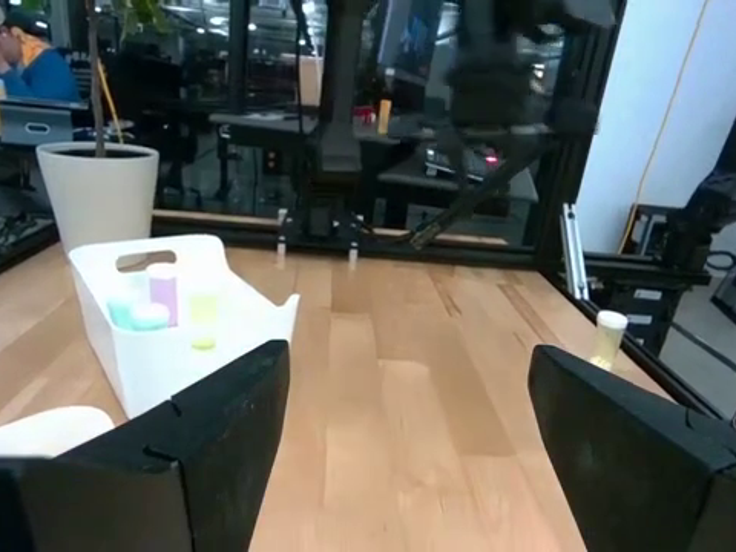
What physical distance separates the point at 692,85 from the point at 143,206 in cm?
300.3

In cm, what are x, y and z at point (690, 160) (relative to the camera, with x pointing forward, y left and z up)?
(277.0, -181.2, 64.9)

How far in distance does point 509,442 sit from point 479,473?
0.049 m

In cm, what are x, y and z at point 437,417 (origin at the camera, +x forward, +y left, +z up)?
(40.2, -5.7, -11.5)

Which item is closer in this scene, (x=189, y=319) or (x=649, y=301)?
(x=189, y=319)

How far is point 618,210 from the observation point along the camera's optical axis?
9.847 feet

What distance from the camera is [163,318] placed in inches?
18.58

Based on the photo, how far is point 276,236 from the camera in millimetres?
754

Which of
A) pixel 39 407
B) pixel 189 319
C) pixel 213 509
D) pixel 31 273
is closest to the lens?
pixel 213 509

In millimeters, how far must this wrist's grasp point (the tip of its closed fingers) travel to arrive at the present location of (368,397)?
319

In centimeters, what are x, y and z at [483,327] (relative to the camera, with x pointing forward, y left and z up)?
(57.7, -13.4, -6.0)

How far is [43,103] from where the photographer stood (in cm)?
173.9

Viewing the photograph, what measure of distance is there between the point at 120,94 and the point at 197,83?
0.403 meters

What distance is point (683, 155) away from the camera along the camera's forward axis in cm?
277.5

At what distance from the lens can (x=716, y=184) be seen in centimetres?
76.9

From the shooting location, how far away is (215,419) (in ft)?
0.230

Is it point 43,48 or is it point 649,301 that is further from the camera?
point 43,48

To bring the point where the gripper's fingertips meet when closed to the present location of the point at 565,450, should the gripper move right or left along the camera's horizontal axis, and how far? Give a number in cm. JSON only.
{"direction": "right", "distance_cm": 2.6}

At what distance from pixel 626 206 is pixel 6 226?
3.465 meters

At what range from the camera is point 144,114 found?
8.617 ft

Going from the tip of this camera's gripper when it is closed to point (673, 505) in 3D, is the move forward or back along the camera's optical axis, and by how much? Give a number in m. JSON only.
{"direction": "back", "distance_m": 0.047}

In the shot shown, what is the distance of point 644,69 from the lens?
8.795 ft

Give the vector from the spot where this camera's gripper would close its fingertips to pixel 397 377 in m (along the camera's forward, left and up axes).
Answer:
(0.342, -0.017, -0.073)

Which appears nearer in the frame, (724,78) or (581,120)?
(581,120)

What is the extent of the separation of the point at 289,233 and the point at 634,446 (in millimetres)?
707

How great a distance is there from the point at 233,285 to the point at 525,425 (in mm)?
293

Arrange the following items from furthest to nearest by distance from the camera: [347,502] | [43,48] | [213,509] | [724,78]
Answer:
[724,78] → [43,48] → [347,502] → [213,509]
